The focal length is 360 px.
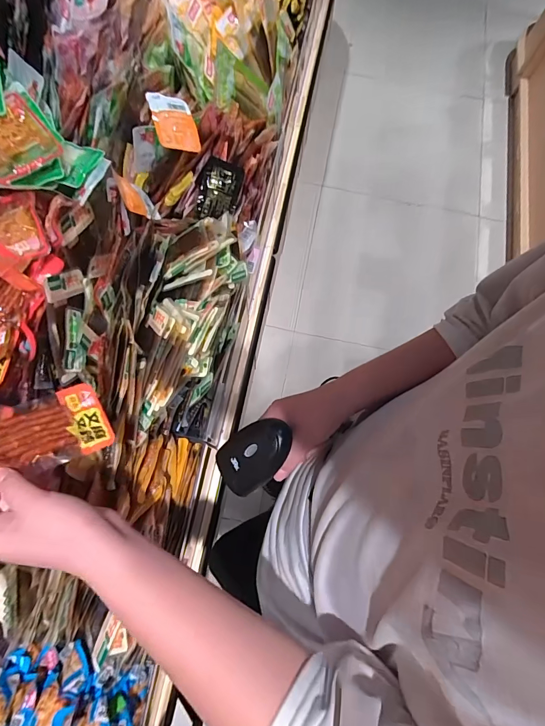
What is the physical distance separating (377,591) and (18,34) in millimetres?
827

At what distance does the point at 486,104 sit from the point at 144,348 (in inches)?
105.20

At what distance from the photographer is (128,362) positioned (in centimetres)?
51.4

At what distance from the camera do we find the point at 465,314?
0.424 metres

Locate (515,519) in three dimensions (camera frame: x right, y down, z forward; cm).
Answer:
(13.5, 8.7, 20.2)

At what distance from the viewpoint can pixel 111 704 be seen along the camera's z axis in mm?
453

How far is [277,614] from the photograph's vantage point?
50.2 cm

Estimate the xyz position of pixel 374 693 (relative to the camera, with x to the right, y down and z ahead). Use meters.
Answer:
(0.078, 0.253, 0.279)

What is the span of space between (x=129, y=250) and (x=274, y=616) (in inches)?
23.22

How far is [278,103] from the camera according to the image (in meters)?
0.725

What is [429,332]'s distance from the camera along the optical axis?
1.474ft

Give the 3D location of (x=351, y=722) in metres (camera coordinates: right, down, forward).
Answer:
(0.053, 0.241, 0.243)

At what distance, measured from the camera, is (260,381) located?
1574 mm

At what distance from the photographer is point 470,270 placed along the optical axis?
2.023m

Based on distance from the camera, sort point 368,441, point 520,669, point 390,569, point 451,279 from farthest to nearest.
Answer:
point 451,279
point 368,441
point 390,569
point 520,669

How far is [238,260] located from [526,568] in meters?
0.539

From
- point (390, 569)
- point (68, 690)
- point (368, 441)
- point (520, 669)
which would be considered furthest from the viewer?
point (68, 690)

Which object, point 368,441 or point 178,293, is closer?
point 368,441

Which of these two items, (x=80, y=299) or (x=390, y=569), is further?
(x=80, y=299)

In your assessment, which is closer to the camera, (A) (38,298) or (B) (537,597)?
(B) (537,597)

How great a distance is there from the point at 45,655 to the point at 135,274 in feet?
1.796

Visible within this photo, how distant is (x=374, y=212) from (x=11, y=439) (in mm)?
1915

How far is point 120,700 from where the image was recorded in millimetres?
467
